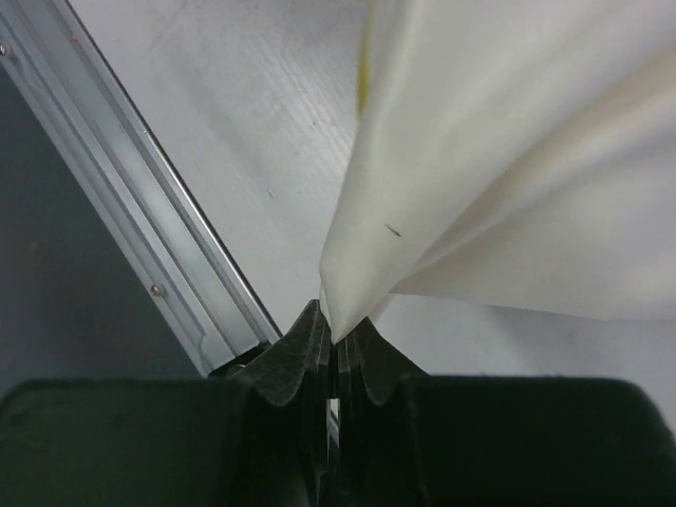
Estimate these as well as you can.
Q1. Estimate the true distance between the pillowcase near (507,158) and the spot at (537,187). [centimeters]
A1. 2.5 centimeters

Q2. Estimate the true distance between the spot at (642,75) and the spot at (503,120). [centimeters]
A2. 6.2 centimeters

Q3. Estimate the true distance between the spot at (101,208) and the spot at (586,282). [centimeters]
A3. 36.2 centimeters

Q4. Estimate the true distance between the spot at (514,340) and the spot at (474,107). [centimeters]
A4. 14.5 centimeters

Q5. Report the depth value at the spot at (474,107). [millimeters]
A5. 194 millimeters

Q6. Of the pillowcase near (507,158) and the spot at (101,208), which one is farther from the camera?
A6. the spot at (101,208)

